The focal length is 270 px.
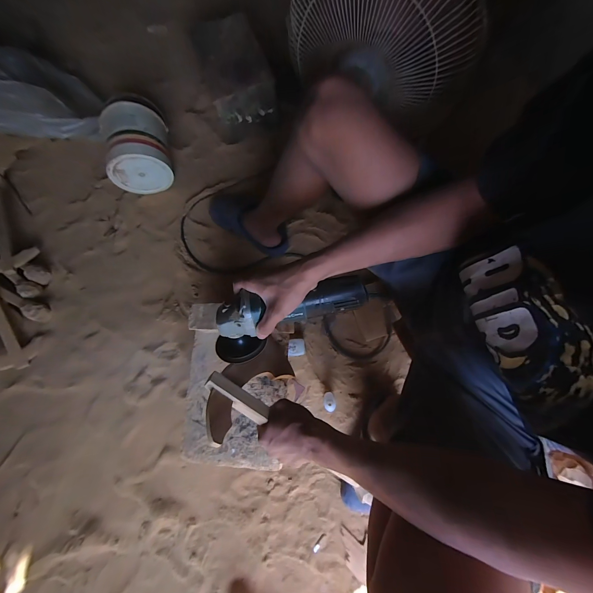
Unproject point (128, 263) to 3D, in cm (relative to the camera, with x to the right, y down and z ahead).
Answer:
(-51.8, -10.3, 82.5)

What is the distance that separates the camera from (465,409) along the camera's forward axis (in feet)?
1.244

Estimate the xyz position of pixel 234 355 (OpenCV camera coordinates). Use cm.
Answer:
(-10.8, 10.3, 46.7)

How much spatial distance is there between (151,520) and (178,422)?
21.1 centimetres

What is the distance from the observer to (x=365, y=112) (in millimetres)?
357

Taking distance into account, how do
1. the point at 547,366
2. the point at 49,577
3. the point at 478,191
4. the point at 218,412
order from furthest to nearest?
the point at 49,577, the point at 218,412, the point at 478,191, the point at 547,366

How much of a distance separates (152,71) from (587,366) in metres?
1.497

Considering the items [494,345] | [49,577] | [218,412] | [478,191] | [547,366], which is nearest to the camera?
[547,366]

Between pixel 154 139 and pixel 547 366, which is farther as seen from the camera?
pixel 154 139

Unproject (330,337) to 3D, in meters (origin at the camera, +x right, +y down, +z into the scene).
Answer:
(0.092, 0.111, 0.730)

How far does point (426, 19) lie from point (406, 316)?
0.443 metres

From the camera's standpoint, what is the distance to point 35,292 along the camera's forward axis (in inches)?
30.64

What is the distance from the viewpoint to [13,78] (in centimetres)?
77.4

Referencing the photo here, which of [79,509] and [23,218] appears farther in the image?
[23,218]

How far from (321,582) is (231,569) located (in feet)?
0.660

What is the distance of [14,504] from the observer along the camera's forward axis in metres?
0.656

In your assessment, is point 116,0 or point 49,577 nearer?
point 49,577

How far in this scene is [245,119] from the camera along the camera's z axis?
0.863m

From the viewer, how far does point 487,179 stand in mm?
318

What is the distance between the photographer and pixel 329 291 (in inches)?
17.10

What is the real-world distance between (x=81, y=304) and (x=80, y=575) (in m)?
0.655

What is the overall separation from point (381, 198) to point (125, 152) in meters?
0.729

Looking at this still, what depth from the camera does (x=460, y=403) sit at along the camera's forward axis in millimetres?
386
